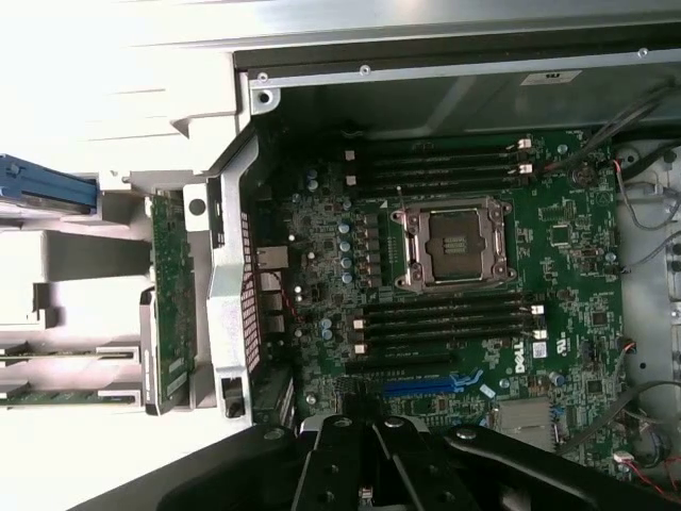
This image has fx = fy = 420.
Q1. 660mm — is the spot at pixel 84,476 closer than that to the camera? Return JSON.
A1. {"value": true}

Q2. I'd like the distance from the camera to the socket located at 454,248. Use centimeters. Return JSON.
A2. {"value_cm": 35.2}

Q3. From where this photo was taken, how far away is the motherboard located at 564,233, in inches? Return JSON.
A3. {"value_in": 14.0}

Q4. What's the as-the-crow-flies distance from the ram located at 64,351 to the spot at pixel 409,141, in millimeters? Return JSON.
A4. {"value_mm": 349}

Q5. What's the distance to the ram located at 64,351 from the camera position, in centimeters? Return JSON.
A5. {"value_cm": 36.1}

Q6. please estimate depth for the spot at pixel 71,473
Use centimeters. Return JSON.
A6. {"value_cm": 37.2}

